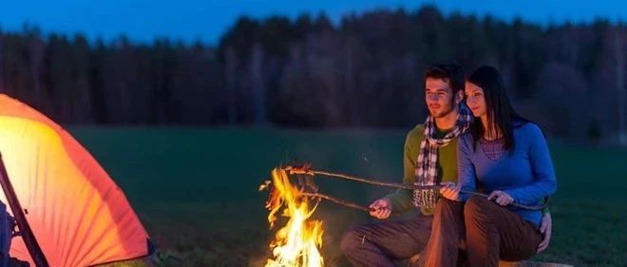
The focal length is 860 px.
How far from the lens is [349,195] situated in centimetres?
1563

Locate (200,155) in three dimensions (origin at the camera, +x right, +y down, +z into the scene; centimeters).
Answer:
(-426, 83, 3241)

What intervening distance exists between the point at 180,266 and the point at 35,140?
1831mm

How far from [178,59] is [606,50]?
2684 cm

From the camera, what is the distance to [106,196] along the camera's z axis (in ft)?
21.6

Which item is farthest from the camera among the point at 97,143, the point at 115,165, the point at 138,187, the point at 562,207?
the point at 97,143

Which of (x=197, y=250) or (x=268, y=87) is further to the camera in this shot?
(x=268, y=87)

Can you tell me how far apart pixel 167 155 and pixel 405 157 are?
27.1 meters

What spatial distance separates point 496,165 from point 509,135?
204 mm

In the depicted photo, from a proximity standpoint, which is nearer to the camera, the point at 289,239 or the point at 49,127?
the point at 289,239

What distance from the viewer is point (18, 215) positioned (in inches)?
229

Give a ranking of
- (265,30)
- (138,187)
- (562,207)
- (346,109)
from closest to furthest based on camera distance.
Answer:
1. (562,207)
2. (138,187)
3. (346,109)
4. (265,30)

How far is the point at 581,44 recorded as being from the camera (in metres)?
49.4

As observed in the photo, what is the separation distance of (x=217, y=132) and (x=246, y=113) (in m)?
6.33

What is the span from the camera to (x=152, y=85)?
54.9 meters

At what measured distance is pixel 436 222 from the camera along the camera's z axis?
4824 millimetres

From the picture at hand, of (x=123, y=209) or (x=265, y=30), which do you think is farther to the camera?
(x=265, y=30)

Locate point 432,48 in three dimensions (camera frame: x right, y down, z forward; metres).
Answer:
(7.05, -5.00, 50.59)

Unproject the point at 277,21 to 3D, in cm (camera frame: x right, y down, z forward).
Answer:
(-252, -794, 6059)

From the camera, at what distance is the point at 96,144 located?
119ft

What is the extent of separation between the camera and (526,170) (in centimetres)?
505

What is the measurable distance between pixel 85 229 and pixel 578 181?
56.1 feet

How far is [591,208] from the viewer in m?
13.1
